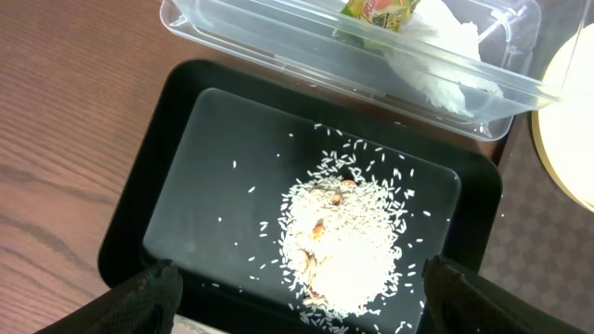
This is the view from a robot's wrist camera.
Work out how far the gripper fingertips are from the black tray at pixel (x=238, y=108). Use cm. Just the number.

20.1

